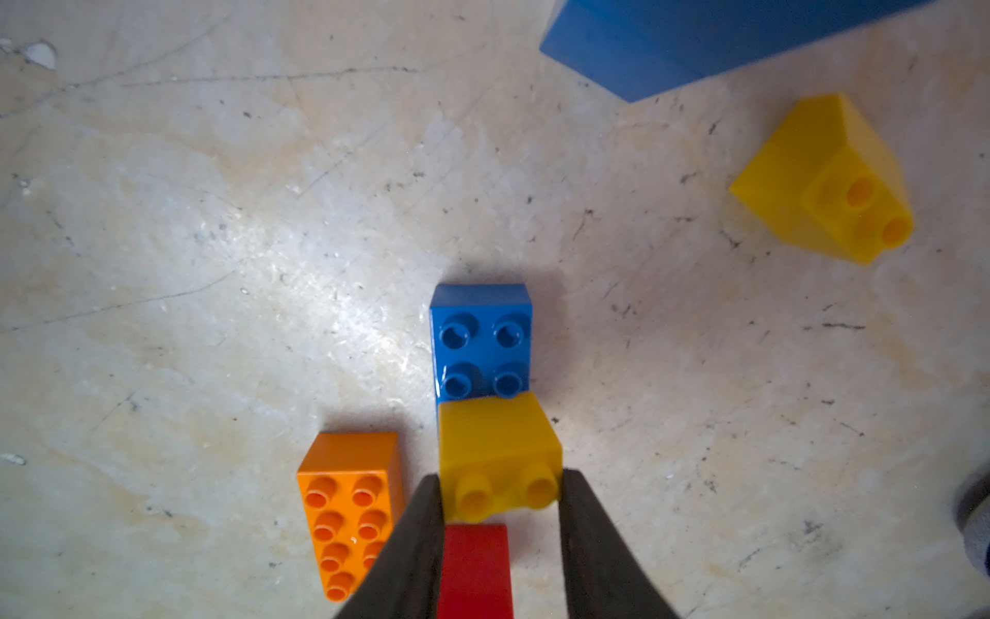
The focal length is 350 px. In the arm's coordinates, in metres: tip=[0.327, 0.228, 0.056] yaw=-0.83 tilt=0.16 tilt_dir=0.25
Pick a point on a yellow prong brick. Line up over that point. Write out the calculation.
Yellow prong brick: pixel (498, 440)
Spot straight below the gripper: (500, 502)
Offset right in the image: about -0.001 m
Offset up in the image: about 0.016 m
Image right, in the arm's axes = (cos(yaw), sin(yaw)) = (cos(-0.83), sin(-0.83)) = (0.675, -0.738)
Image up, in the arm's axes = (-sin(yaw), cos(yaw)) = (0.738, 0.675)
Move = offset right * image right + offset up * image up = -0.001 * (0.675, -0.738) + 0.016 * (0.738, 0.675) = (0.011, 0.012) m
Goal = tip + move = (0.327, 0.228) + (0.011, 0.012) = (0.338, 0.240) m
Length of the move = sqrt(0.011^2 + 0.012^2) = 0.016 m
Lined up before the move (within 0.02 m)? 0.016 < 0.02, so yes
